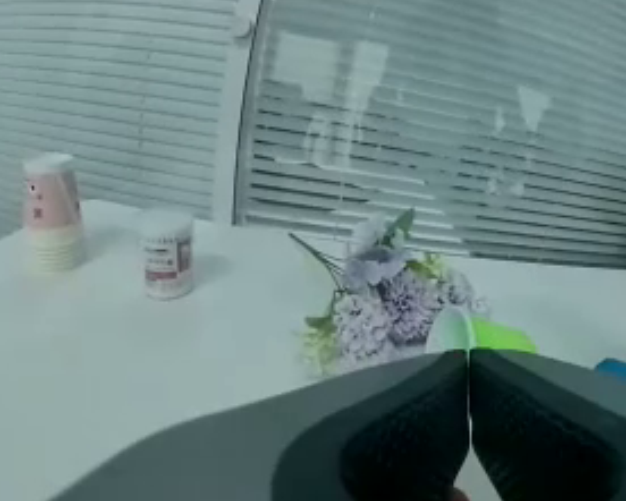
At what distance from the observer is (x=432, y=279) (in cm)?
29.4

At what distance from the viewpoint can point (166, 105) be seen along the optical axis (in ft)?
1.651

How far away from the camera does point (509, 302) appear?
0.383 m

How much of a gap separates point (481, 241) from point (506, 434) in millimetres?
489

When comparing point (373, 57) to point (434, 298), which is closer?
point (434, 298)

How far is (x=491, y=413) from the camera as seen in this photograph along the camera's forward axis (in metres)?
0.091

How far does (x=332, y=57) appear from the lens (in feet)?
1.451

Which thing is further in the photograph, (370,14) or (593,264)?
(593,264)

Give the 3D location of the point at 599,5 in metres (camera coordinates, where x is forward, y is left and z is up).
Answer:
(0.317, -0.418, 0.388)

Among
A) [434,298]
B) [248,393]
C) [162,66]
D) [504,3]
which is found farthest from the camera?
[162,66]

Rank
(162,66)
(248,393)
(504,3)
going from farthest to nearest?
1. (162,66)
2. (504,3)
3. (248,393)

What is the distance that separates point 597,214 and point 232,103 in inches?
24.79

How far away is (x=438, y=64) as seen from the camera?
0.418m

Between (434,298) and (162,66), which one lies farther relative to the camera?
(162,66)

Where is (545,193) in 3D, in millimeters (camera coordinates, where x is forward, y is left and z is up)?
(464, -371, 85)

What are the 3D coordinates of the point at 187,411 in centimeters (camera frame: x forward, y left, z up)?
(24.7, 9.1, -11.0)

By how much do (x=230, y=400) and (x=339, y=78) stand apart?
405mm

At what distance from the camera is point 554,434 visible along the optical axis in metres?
0.063

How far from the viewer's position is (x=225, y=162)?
514 mm

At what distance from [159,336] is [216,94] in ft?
1.092

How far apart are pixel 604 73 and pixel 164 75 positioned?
2.271ft

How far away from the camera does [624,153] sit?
0.404 meters

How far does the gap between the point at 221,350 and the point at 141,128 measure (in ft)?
1.269
